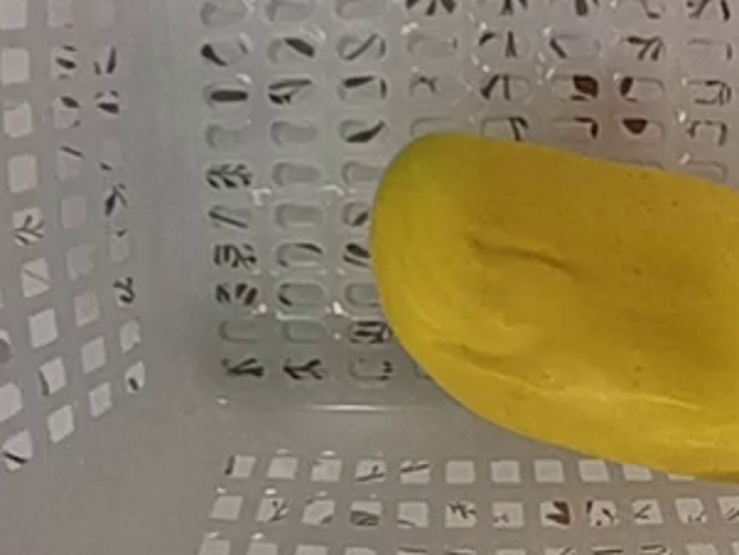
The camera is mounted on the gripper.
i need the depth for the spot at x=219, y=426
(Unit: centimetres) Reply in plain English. The depth of the spot at x=219, y=426 is 20.4 centimetres.
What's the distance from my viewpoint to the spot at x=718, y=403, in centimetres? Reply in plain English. The scene depth at the spot at x=718, y=403 is 14.7 centimetres.
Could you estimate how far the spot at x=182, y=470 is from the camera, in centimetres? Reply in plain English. The range from the camera to the spot at x=182, y=470 is 18.7 centimetres.
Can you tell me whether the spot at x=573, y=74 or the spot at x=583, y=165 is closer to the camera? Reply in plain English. Of the spot at x=573, y=74 and the spot at x=583, y=165, the shallower in depth is the spot at x=583, y=165.
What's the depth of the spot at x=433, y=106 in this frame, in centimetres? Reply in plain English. The z-distance from the camera to the spot at x=433, y=106 is 18.9 centimetres.
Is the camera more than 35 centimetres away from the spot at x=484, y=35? no
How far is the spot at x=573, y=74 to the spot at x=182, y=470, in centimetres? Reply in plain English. A straight line from the spot at x=573, y=74 to the spot at x=182, y=470 would be 12.8 centimetres long.
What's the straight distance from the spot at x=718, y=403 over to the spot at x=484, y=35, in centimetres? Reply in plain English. distance from the spot at x=718, y=403 to the spot at x=484, y=35 is roughly 9.5 centimetres
